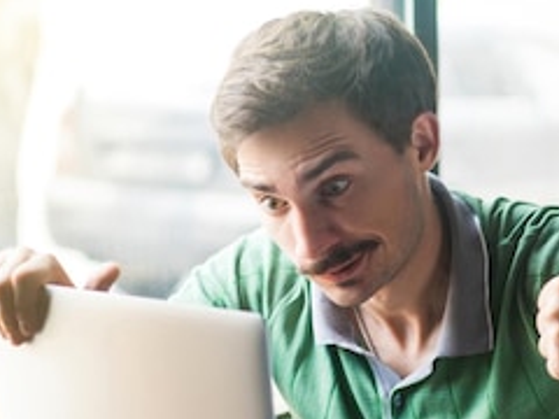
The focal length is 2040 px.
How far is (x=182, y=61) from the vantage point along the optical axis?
291 cm

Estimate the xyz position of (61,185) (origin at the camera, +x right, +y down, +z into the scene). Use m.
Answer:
(-0.28, -0.03, 2.67)

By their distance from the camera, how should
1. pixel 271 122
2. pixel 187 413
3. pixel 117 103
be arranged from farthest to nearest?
pixel 117 103 → pixel 271 122 → pixel 187 413

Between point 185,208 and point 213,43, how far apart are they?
0.80 feet

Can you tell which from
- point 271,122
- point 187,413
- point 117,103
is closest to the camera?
point 187,413

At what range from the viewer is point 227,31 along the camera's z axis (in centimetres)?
299

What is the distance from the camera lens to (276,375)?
2.48 m

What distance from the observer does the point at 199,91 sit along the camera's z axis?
2946 mm

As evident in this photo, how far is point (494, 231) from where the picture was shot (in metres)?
2.39

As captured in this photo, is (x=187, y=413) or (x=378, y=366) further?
(x=378, y=366)

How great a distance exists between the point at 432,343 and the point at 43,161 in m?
0.61

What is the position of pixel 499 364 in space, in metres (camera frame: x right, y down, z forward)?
(0.25, 0.18, 2.30)

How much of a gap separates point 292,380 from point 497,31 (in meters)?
1.28

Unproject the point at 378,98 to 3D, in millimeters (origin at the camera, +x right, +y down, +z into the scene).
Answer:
(112, -125, 2322)

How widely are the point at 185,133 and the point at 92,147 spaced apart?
219mm

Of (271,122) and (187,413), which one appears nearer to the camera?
(187,413)

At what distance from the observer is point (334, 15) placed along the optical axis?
2367mm

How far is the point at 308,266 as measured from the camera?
7.44 feet

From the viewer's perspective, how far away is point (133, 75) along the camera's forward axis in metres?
2.82

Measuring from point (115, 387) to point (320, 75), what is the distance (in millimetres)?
611

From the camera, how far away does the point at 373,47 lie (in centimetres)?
234

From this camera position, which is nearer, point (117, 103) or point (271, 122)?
point (271, 122)

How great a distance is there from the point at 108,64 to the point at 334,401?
0.65 m
